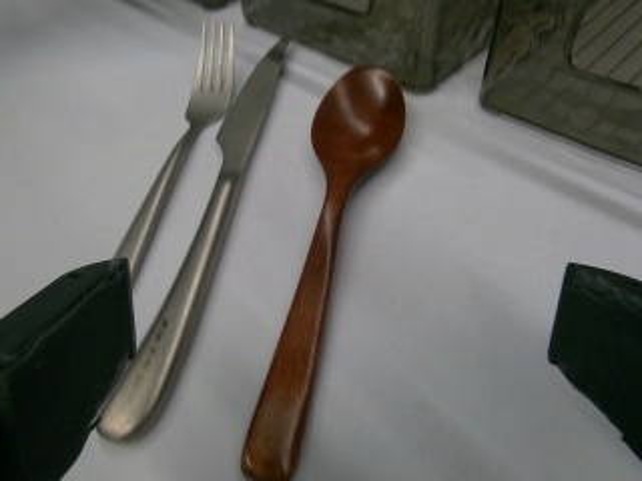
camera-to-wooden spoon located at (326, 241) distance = 16.3 cm
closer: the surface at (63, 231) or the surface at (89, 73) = The surface at (63, 231)
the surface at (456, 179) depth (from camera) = 18.6 cm
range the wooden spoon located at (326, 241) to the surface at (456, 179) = 6.5 cm
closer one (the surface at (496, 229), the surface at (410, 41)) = The surface at (496, 229)
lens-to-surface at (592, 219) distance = 16.7 cm
